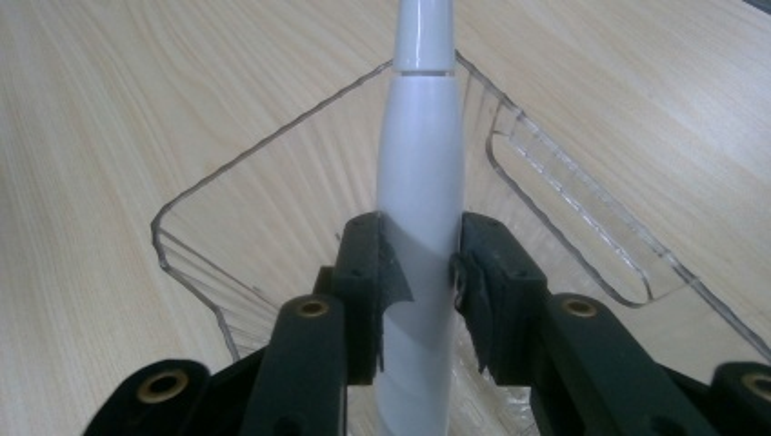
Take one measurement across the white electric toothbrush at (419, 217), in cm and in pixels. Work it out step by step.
Actual size ≈ 1.6 cm
Edges: (384, 217), (458, 218)
Apparent size = sqrt((458 - 384)^2 + (218 - 217)^2) = 74 px
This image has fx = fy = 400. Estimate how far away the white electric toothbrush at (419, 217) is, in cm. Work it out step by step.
Distance = focal length * actual size / apparent size = 400 * 1.6 / 74 = 8.6 cm
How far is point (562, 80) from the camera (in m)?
0.25
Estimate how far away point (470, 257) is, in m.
0.09
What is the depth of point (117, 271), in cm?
21.1
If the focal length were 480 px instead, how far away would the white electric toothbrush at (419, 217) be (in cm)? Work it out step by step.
Distance = focal length * actual size / apparent size = 480 * 1.6 / 74 = 10.4 cm
